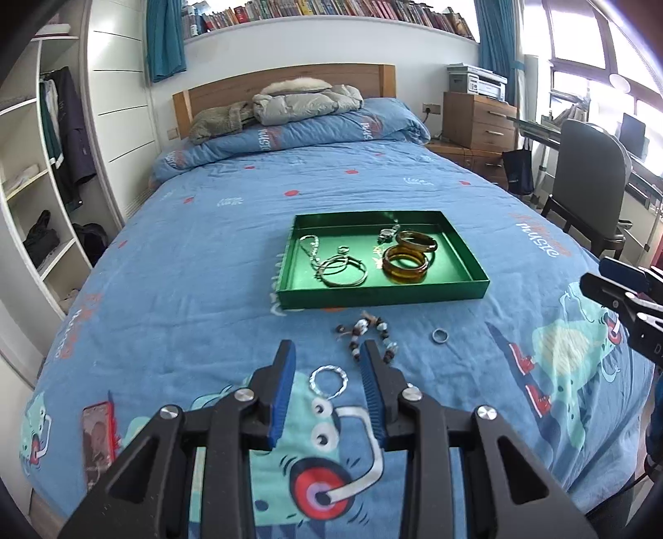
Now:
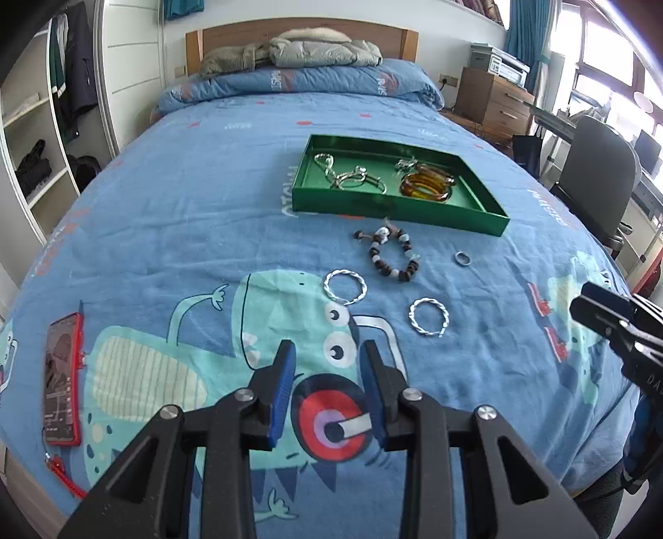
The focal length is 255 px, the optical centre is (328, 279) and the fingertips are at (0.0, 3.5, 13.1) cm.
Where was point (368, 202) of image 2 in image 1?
[349, 292]
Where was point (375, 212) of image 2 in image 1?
[356, 300]
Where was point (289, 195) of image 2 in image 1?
[277, 292]
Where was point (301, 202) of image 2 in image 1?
[287, 301]
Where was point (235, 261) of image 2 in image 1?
[235, 364]
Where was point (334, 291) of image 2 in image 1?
[319, 387]
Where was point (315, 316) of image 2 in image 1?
[303, 411]
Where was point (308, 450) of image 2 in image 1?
[303, 511]
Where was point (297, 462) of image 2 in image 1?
[295, 520]
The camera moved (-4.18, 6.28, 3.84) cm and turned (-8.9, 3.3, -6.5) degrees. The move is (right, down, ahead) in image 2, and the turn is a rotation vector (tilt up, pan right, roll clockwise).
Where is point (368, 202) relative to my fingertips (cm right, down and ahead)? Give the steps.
Same point in image 1: (349, 292)
Lens distortion: too large to triangulate
Depth ~ 28.7 cm
Right of the camera ~ 4.7 cm
Down from the camera ~ -9.1 cm
Offset = (right, down, depth) - fingertips = (4.7, -9.1, 28.7) - (0.0, 3.5, 13.1) = (4.7, -12.6, 15.6) cm
Between the fingers? no
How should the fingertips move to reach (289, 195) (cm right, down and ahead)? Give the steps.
Same point in image 1: (277, 292)
Lens distortion: too large to triangulate
Depth ~ 32.5 cm
Right of the camera ~ -5.2 cm
Down from the camera ~ -11.2 cm
Offset = (right, down, depth) - fingertips = (-5.2, -11.2, 32.5) - (0.0, 3.5, 13.1) = (-5.2, -14.7, 19.4) cm
Between the fingers? no
